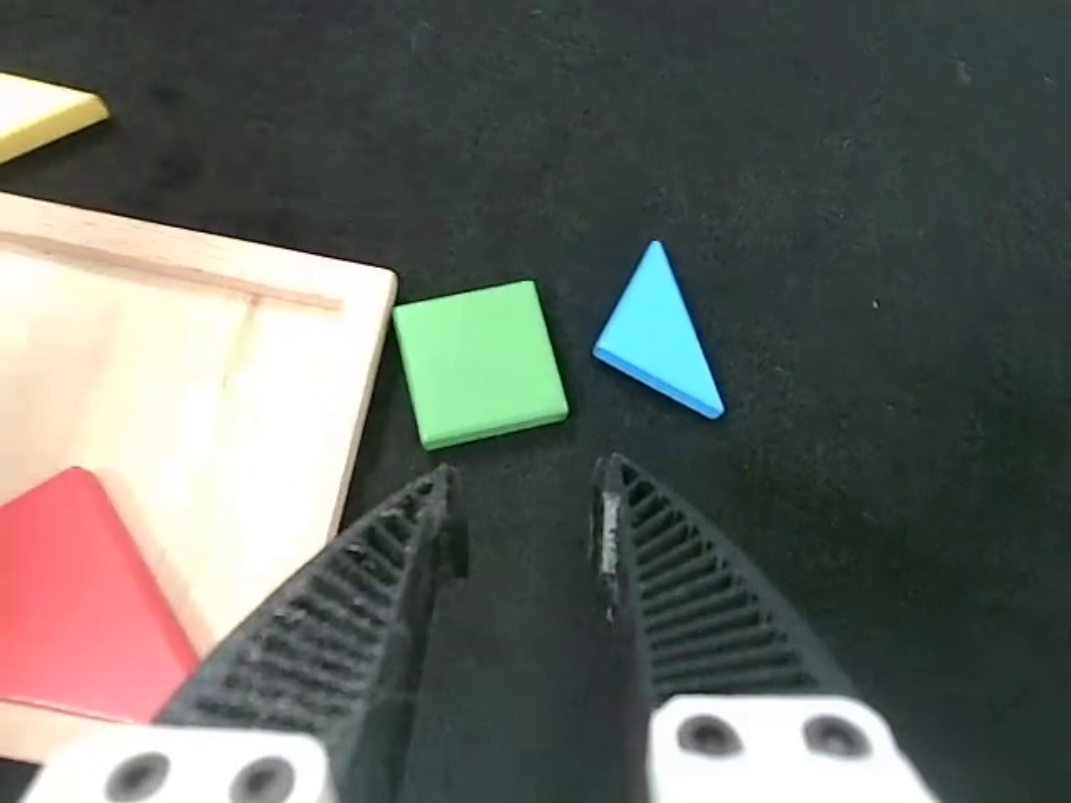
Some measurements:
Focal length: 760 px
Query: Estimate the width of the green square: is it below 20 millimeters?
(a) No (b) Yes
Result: a
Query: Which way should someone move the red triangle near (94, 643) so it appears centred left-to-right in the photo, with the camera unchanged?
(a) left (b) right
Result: b
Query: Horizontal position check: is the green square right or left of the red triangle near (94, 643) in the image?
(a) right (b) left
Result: a
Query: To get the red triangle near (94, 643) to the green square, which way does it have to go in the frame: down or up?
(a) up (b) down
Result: a
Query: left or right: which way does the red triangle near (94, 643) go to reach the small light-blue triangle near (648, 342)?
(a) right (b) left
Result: a
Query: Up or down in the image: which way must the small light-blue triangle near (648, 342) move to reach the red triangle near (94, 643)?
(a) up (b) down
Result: b
